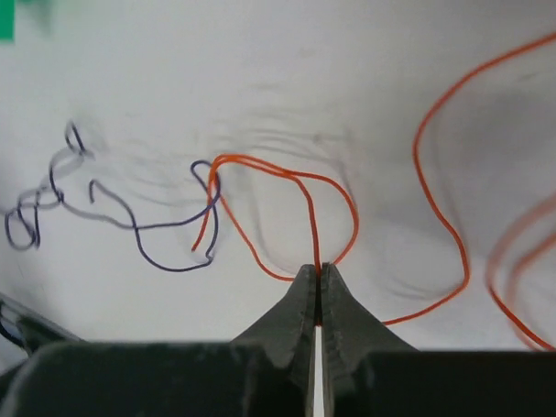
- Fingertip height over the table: 0.045 metres
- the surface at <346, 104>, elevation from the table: 0.000 metres
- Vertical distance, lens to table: 0.156 metres
